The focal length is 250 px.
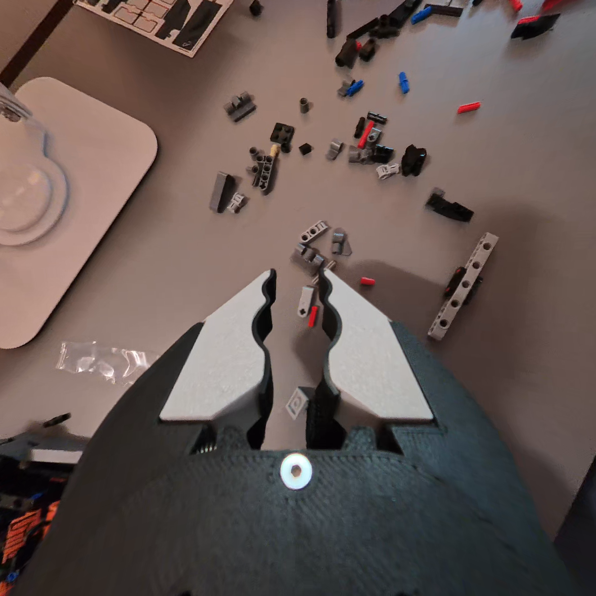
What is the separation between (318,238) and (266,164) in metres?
0.07

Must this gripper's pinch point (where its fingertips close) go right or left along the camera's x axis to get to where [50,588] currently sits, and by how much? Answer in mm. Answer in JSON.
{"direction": "left", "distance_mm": 37}

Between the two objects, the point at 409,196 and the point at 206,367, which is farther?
the point at 409,196

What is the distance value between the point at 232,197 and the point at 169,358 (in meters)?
0.17

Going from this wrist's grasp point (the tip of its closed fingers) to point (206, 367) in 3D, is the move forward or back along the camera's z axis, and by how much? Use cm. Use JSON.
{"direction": "back", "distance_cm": 7.6}

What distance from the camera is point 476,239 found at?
187mm

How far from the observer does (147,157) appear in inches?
8.67

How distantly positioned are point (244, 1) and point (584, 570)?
508mm

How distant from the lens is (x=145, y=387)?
0.229 feet

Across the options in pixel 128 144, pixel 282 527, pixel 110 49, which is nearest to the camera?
pixel 282 527

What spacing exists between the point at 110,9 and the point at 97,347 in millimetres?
336

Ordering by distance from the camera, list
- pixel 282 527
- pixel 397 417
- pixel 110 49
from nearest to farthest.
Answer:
pixel 282 527
pixel 397 417
pixel 110 49

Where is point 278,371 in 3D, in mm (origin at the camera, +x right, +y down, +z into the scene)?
(-15, 55, 187)

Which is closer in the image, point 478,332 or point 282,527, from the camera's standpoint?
point 282,527

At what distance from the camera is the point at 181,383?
0.233ft

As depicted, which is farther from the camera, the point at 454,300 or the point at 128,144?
the point at 128,144

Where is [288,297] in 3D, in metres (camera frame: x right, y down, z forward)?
(-0.007, 0.000, 0.194)

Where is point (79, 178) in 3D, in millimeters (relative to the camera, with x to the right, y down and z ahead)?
(-195, -106, 223)

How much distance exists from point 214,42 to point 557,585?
367 millimetres

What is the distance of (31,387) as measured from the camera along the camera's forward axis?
7.95 inches

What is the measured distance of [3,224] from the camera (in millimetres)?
213

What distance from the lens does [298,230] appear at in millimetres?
202

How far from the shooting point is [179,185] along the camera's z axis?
0.22 meters

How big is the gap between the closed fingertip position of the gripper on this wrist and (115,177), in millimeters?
197

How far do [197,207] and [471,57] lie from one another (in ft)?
0.86

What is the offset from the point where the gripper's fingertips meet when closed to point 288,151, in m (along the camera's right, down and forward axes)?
(-0.008, -0.108, 0.060)

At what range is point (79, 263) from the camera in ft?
0.69
